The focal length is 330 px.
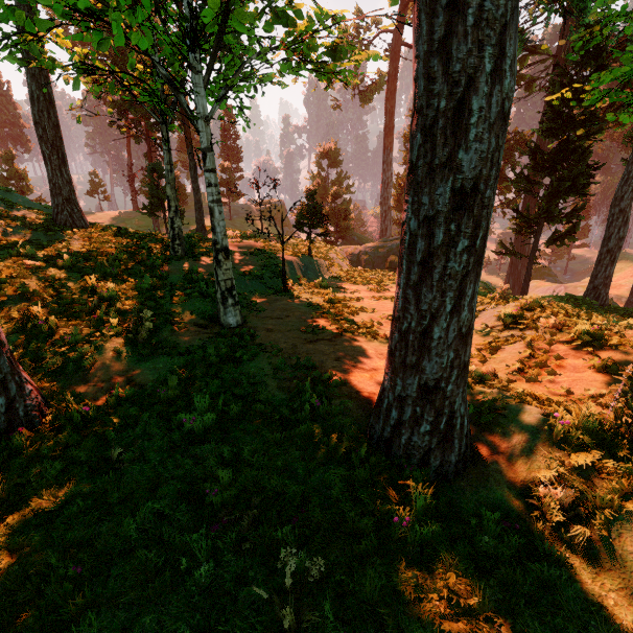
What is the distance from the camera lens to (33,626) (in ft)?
9.13

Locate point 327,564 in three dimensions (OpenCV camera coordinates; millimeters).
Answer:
(102, 2424, 3276)

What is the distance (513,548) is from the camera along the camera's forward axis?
333 cm

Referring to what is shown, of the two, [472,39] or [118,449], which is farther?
[118,449]

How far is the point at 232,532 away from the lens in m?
3.60

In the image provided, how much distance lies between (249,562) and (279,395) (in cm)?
292

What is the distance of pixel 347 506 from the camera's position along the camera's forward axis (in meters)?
3.78

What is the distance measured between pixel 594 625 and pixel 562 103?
26.0 m

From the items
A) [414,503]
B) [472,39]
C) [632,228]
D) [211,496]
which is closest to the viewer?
[472,39]

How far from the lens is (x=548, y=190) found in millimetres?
20611

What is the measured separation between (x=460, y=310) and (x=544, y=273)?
5536cm

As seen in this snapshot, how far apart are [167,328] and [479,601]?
26.7 feet

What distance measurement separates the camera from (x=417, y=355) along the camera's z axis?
12.7ft

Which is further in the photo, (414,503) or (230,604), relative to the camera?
(414,503)

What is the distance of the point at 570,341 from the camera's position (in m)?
7.57

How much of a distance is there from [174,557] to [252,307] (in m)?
8.39

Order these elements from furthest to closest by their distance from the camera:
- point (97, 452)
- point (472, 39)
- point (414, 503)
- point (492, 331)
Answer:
point (492, 331)
point (97, 452)
point (414, 503)
point (472, 39)

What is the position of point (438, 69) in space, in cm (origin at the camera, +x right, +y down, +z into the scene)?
(106, -217, 295)

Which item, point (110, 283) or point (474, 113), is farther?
point (110, 283)

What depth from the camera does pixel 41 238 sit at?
12738mm

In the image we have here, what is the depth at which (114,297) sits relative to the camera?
8.95m

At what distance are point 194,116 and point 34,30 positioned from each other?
2.64m

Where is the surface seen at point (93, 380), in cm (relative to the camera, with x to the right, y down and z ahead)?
(-432, 124, 639)
